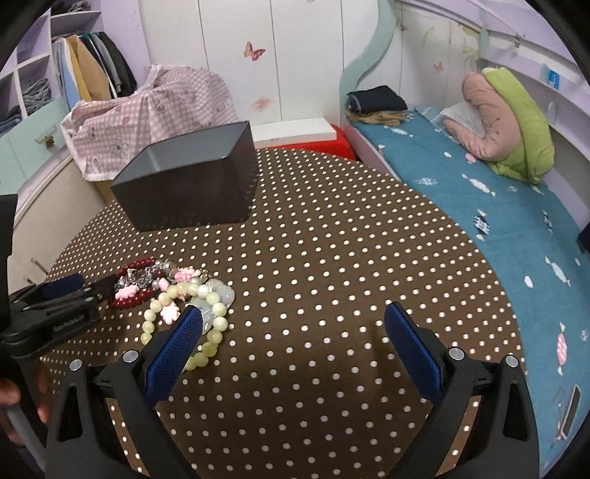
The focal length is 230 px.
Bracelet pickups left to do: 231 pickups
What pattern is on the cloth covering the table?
It has white polka dots on a brown background.
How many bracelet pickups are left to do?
231 pickups
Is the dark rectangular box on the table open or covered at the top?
The box is open at the top.
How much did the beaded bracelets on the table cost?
The photo can't show what the bracelets cost.
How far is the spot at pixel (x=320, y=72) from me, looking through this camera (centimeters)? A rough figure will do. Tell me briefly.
Approximately 106 cm.
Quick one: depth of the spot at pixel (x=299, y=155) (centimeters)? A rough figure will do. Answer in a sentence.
The spot at pixel (x=299, y=155) sits about 28 cm away.
